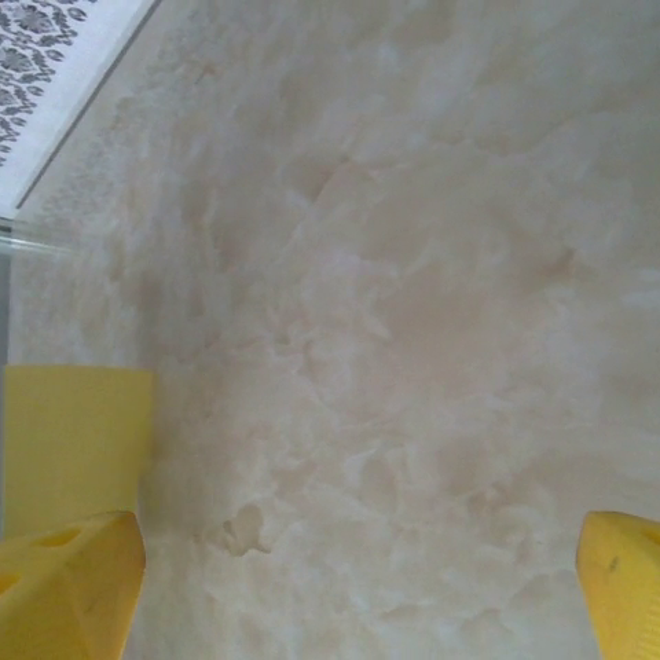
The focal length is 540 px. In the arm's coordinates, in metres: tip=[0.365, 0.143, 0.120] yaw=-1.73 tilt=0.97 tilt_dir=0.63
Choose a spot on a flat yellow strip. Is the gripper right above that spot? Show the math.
Flat yellow strip: at (76, 440)
Spot straight below the gripper: (609, 487)
Error right in the picture: about -0.313 m
Error up in the picture: about 0.012 m
Picture right, in the arm's axes = (cos(yaw), sin(yaw)) = (cos(-1.73), sin(-1.73)) = (-0.159, -0.987)
Picture up, in the arm's axes = (-sin(yaw), cos(yaw)) = (0.987, -0.159)
Move = error right * picture right + error up * picture up = -0.313 * (-0.159, -0.987) + 0.012 * (0.987, -0.159) = (0.062, 0.307) m
Target = tip + move = (0.365, 0.143) + (0.062, 0.307) = (0.427, 0.450) m
Length of the move = sqrt(0.062^2 + 0.307^2) = 0.313 m
Lined up (within 0.02 m)? 0.313 >= 0.02, so no
